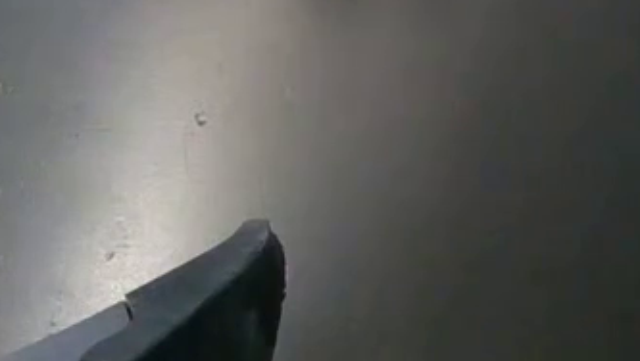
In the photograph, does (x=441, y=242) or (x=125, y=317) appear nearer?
(x=125, y=317)

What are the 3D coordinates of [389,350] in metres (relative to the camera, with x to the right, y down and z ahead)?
(0.025, 0.059, 0.218)

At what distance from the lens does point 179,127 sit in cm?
23.3

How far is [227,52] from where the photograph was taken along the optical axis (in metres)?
0.241

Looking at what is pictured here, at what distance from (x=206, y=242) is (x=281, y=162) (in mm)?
38

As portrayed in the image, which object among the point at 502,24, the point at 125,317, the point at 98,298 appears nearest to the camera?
the point at 125,317

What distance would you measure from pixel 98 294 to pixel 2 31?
101mm

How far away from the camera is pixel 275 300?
101mm

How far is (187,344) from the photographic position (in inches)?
2.94

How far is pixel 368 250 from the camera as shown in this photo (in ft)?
0.741

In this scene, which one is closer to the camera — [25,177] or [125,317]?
[125,317]

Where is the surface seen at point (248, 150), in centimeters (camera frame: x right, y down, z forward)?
(-2.5, -1.1, 23.3)

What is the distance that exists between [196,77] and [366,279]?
9.7 centimetres

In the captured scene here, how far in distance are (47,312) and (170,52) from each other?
9.7 centimetres

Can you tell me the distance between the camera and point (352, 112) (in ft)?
0.781

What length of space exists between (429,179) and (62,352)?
0.179 m

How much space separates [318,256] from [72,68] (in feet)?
0.362

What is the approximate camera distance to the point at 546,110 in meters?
0.243

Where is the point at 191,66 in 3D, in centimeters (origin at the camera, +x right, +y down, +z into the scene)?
(-4.6, -4.3, 23.9)

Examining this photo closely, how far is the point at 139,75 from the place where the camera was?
23.7 cm

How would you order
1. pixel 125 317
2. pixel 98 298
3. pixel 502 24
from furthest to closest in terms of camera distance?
pixel 502 24, pixel 98 298, pixel 125 317

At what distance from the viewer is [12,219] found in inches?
8.77

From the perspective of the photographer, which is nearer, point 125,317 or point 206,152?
point 125,317
